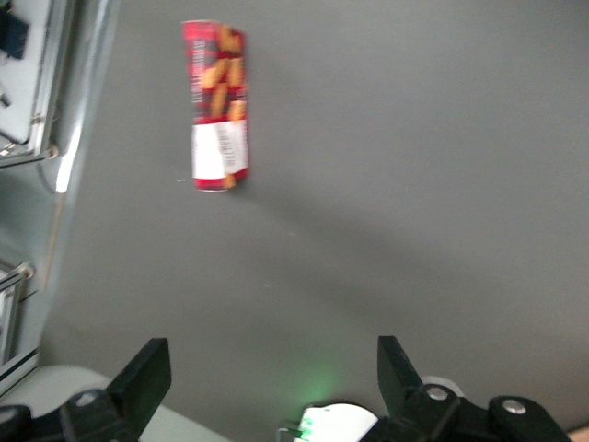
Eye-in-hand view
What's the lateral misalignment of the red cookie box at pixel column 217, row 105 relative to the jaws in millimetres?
Should be 94 mm to the left.
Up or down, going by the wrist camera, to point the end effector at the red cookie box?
Up, in its own frame.
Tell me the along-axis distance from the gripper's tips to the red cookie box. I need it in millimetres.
354 mm from the fingertips.
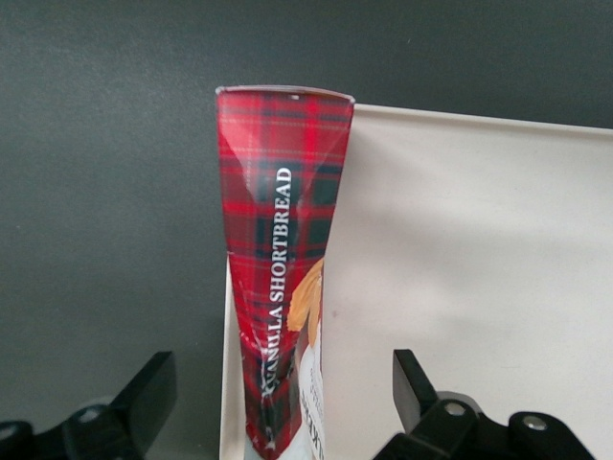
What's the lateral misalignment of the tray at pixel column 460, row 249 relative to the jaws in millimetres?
Should be 109 mm to the right.
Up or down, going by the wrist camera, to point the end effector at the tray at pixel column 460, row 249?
Up, in its own frame.
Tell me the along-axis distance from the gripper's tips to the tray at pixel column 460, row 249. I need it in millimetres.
78 mm from the fingertips.
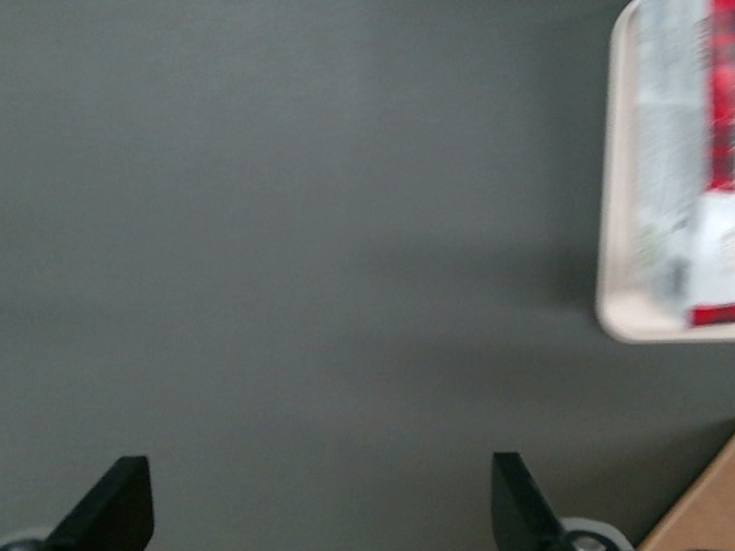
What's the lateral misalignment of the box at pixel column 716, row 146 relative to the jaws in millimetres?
Should be 223 mm to the right.
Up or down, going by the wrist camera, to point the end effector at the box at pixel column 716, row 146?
Up, in its own frame.
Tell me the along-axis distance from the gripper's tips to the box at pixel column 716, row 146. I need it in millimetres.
195 mm from the fingertips.
